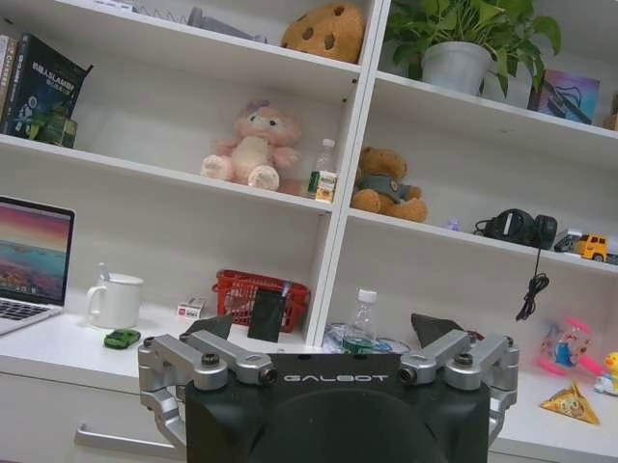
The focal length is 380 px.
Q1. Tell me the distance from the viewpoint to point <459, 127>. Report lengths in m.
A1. I'd say 1.132 m.

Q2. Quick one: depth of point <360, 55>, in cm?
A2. Point <360, 55> sits about 96.9 cm away.

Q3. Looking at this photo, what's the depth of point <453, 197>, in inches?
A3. I'd estimate 47.2 in.

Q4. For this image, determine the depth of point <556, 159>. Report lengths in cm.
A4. I'd estimate 122.6 cm.

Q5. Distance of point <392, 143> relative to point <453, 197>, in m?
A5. Just about 0.259 m.

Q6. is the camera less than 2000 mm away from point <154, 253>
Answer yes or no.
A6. yes

